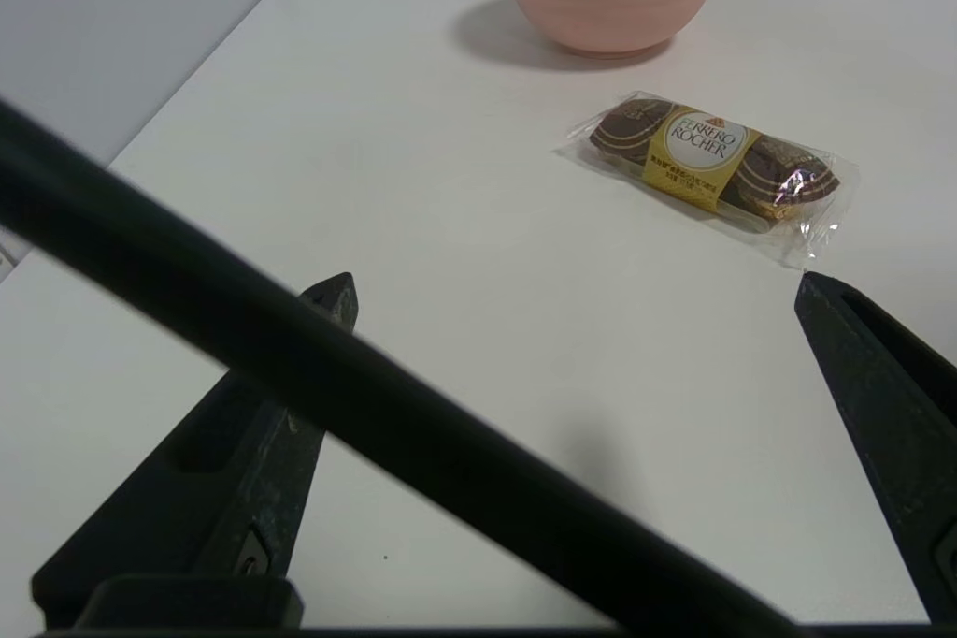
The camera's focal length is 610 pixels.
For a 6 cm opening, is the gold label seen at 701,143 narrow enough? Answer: yes
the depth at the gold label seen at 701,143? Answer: 26.9 cm
